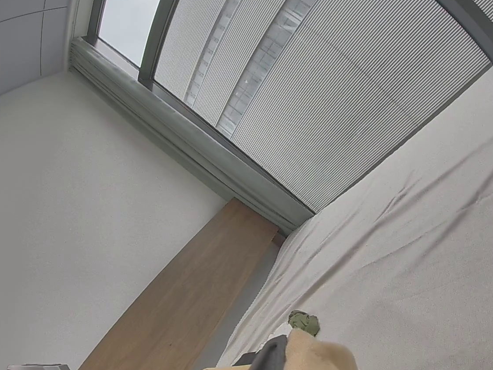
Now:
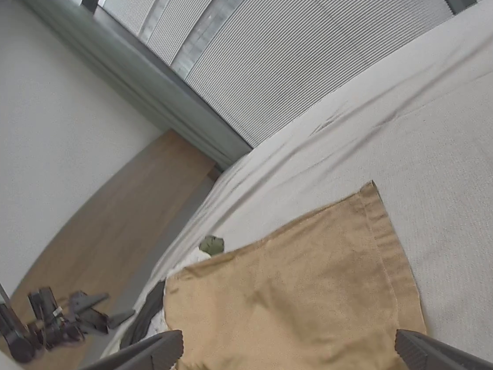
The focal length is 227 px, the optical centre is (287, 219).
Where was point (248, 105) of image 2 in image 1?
[308, 172]
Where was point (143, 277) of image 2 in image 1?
[219, 344]
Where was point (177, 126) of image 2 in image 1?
[241, 196]
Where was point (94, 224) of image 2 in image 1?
[170, 293]
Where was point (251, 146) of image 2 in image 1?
[312, 211]
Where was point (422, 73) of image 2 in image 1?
[488, 145]
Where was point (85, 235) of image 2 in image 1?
[161, 304]
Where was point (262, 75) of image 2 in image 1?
[319, 144]
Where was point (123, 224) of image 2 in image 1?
[197, 293]
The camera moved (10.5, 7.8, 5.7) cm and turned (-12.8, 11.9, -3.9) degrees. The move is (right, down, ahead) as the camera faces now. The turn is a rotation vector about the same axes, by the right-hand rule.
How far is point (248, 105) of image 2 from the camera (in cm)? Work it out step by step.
Match in image 1: (308, 172)
Lens distortion: too large to triangulate
Depth ≈ 125.9 cm
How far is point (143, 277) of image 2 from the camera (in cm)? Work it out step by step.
Match in image 1: (219, 344)
Lens distortion: too large to triangulate
Depth ≈ 95.3 cm
